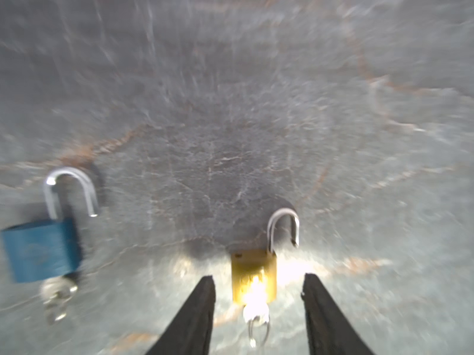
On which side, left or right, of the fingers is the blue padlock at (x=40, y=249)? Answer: Left
